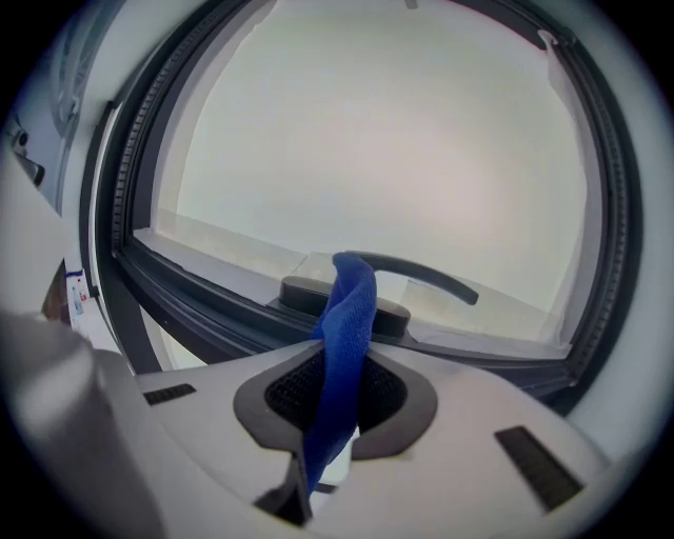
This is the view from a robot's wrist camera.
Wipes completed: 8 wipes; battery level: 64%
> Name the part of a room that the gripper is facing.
A window with a dark frame
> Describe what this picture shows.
A fisheye view shows a gripper holding a blue cloth in front of a dark-framed window with a dark handle and a pale pane.
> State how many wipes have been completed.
8 wipes
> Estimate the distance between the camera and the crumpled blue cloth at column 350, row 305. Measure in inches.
3.7 in
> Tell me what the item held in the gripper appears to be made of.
It appears to be made of soft, textured fabric.
